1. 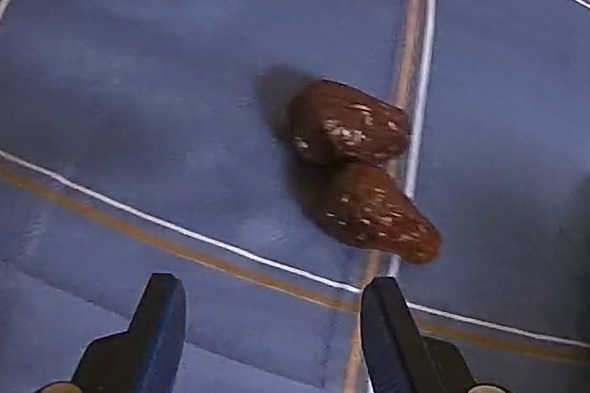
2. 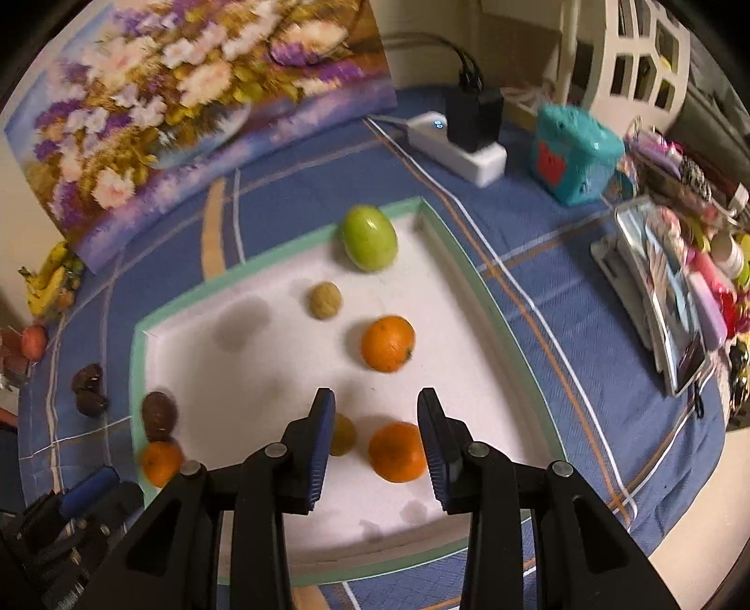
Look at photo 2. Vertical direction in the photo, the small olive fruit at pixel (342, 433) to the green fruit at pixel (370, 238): up.
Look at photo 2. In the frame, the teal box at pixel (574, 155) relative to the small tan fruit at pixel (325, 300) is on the right.
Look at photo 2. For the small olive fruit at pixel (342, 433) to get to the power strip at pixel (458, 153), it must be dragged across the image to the right.
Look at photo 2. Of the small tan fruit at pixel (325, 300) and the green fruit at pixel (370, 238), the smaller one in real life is the small tan fruit.
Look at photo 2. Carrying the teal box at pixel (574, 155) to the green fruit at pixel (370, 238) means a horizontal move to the left in the frame.
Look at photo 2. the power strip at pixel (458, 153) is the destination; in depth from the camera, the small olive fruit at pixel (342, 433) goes farther
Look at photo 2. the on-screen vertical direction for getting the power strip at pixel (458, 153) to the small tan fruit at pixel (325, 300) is down
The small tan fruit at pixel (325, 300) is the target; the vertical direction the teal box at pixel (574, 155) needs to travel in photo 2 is down.
